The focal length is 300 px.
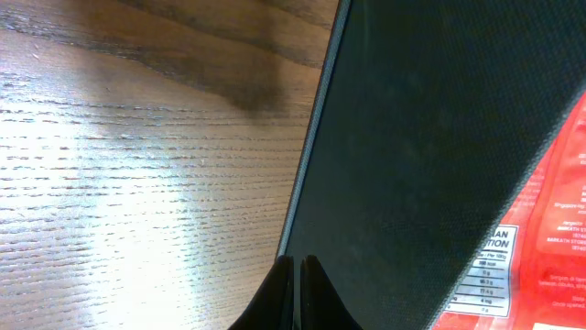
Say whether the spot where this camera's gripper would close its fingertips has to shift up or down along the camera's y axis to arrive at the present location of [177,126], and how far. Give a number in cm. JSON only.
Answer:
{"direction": "up", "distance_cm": 4.8}

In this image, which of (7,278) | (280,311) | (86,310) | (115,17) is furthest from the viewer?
(86,310)

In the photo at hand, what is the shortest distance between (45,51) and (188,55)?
0.037m

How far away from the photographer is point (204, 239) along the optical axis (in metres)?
0.139

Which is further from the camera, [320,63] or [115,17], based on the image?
[320,63]

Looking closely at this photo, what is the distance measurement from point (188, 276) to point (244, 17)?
0.390 ft

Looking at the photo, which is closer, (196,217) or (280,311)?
(280,311)

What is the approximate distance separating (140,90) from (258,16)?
4.6 cm

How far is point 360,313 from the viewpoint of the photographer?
0.386 ft

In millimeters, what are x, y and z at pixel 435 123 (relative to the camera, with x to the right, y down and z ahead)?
(39, -12, 82)

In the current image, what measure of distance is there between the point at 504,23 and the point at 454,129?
26 mm

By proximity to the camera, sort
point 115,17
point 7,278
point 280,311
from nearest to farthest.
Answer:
point 280,311, point 115,17, point 7,278

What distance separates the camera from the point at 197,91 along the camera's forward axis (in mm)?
104

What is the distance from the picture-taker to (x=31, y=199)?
0.097 meters

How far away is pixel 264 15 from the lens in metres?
0.101

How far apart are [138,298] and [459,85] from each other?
155 millimetres

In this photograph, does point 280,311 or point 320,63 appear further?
point 320,63

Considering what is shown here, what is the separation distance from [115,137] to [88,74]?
2.1cm

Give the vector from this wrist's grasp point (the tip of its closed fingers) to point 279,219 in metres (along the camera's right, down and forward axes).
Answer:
(-0.007, -0.006, 0.059)

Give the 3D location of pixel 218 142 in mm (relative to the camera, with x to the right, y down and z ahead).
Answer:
(-30, -9, 117)

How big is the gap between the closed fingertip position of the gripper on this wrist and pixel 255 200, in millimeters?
51

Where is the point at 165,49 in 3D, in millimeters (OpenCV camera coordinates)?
(-41, -36, 93)

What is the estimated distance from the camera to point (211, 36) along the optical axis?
0.318 feet

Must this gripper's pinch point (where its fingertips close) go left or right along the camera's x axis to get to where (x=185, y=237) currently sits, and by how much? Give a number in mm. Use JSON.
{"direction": "left", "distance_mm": 48}

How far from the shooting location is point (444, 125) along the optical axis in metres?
0.080

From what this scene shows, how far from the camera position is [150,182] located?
113 millimetres

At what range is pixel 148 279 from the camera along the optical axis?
13.5 centimetres
